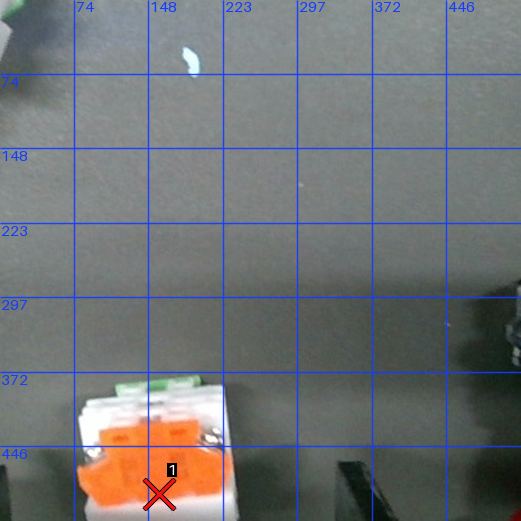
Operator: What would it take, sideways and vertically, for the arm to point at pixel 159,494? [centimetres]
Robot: 0.2 centimetres to the left, 1.5 centimetres up.
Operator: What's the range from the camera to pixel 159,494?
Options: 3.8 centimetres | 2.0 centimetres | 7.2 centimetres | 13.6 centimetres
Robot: 13.6 centimetres
